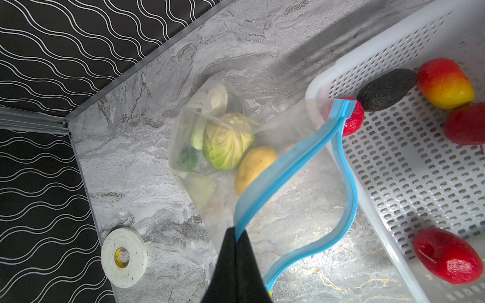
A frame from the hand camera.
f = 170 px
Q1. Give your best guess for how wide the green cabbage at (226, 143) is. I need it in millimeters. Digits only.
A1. 77

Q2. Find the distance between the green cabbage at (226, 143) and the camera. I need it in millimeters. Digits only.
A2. 265

